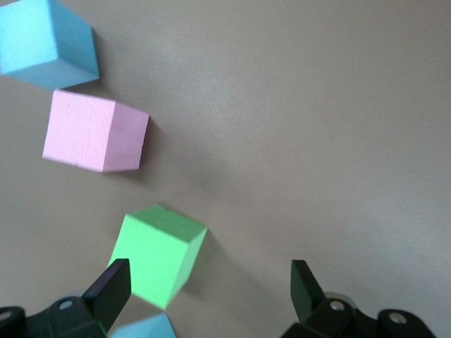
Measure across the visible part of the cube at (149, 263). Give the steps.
Actual size ≈ 8.2 cm
Edges: (136, 295), (172, 211)
Size in pixels = sqrt((172 - 136)^2 + (295 - 211)^2) = 91 px
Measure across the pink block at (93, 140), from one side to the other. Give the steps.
Actual size ≈ 6.1 cm
Edges: (88, 169), (102, 99)
Size in pixels = sqrt((102 - 88)^2 + (169 - 99)^2) = 71 px
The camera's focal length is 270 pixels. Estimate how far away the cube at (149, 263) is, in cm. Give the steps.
Distance = focal length * actual size / size in pixels = 270 * 8.2 / 91 = 24.3 cm
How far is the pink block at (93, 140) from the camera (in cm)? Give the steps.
Distance = focal length * actual size / size in pixels = 270 * 6.1 / 71 = 23.2 cm
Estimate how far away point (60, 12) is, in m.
0.250
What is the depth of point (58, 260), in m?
0.311
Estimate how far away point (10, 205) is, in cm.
31.9
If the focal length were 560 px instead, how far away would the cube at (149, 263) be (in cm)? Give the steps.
Distance = focal length * actual size / size in pixels = 560 * 8.2 / 91 = 50.5 cm
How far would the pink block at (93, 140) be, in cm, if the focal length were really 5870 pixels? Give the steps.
Distance = focal length * actual size / size in pixels = 5870 * 6.1 / 71 = 504.3 cm
